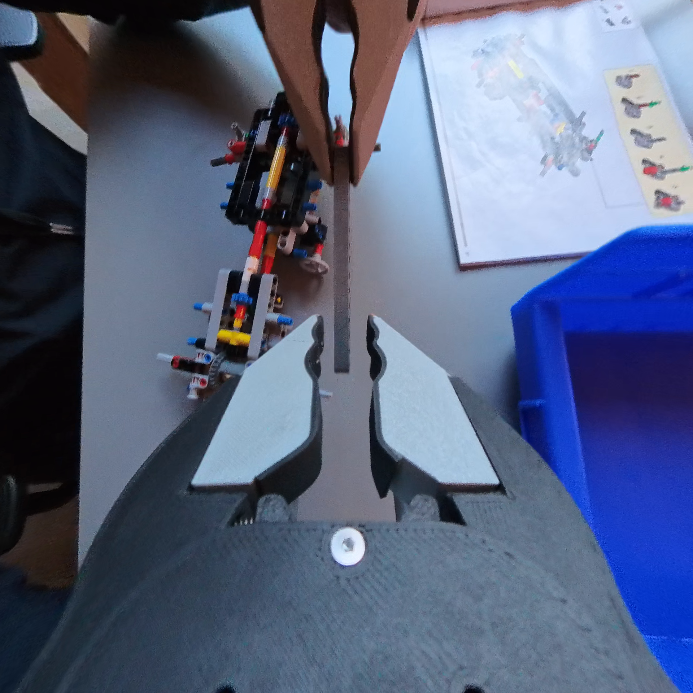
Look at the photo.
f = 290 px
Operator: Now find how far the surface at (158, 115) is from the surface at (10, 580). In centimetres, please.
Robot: 39.4 cm.
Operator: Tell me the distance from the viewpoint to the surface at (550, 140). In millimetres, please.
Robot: 242 mm.
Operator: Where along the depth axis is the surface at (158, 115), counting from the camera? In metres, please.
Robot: 0.282 m.
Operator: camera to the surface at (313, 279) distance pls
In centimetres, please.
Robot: 23.3 cm.
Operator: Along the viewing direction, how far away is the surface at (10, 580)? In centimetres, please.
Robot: 19.7 cm.
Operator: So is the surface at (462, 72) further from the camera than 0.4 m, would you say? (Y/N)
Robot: N.
